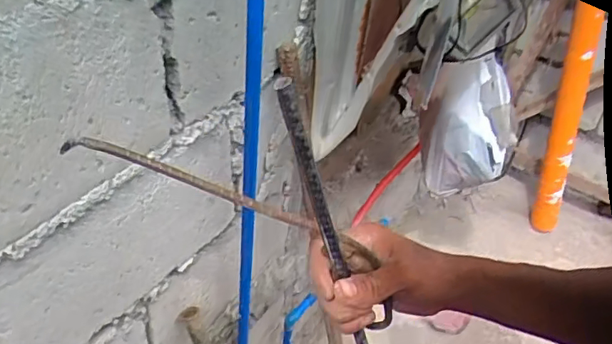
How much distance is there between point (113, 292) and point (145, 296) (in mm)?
70

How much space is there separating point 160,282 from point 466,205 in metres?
1.466

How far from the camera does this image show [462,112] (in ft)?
3.815

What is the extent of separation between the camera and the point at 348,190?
1.315 meters

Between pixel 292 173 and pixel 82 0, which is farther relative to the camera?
pixel 292 173

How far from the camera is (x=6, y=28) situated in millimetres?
440

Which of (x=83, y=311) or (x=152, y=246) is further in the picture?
(x=152, y=246)

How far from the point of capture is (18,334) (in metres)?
0.594

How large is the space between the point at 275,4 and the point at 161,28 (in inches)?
8.25

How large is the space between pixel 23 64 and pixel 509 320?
0.461 metres

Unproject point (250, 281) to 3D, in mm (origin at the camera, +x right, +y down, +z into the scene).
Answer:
(-105, 206, 1014)

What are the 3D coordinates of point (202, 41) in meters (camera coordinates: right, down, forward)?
(-0.123, -0.156, 0.645)

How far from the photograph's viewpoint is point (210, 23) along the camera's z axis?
2.116 ft

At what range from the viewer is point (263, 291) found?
3.571 feet

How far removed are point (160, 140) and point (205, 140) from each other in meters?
0.081

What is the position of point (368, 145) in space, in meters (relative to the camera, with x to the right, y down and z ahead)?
(0.167, -0.072, 1.449)

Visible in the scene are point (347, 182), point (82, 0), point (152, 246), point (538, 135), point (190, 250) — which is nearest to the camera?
point (82, 0)

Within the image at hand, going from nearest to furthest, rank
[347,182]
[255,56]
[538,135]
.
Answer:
[255,56] → [347,182] → [538,135]

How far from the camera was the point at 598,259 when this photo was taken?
205.4cm

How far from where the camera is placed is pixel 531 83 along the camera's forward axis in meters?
2.014

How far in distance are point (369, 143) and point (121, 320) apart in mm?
873

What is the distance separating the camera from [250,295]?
41.30 inches

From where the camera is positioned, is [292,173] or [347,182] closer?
[292,173]
